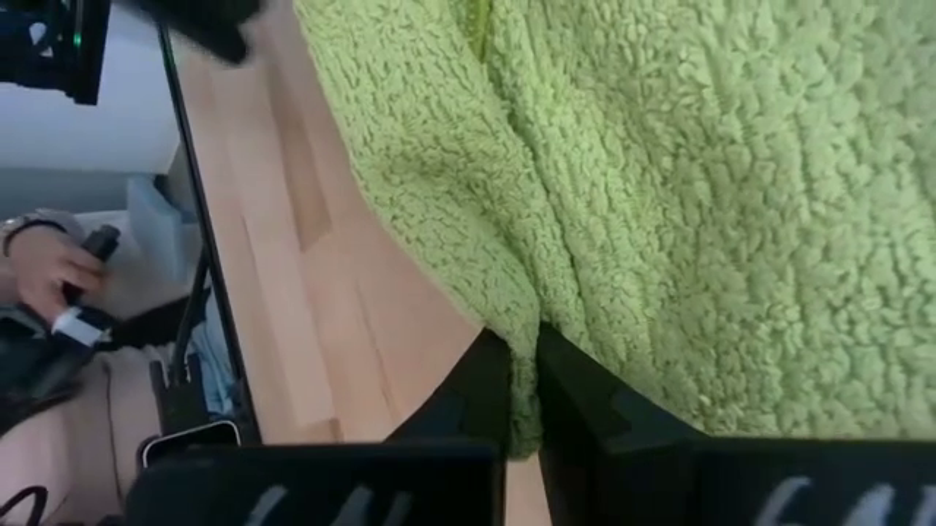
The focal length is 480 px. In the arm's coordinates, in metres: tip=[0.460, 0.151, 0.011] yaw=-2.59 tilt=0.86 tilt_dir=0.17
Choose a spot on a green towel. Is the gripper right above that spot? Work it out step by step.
Green towel: at (515, 316)
Spot straight below the gripper: (550, 338)
Offset right in the picture ≈ 0.004 m
Offset up in the picture ≈ 0.009 m
Picture right, in the arm's axes = (cos(yaw), sin(yaw)) = (cos(-2.59), sin(-2.59)) = (-0.852, -0.524)
Picture up, in the arm's axes = (-sin(yaw), cos(yaw)) = (0.524, -0.852)
Move = offset right · picture right + offset up · picture up = 0.004 · (-0.852, -0.524) + 0.009 · (0.524, -0.852) = (0.001, -0.010) m
Goal = tip + move = (0.460, 0.151) + (0.001, -0.010) = (0.461, 0.141) m
Distance to move = √(0.001² + (-0.010)²) = 0.010 m
Lined up (within 0.02 m)? 0.010 < 0.02, so yes
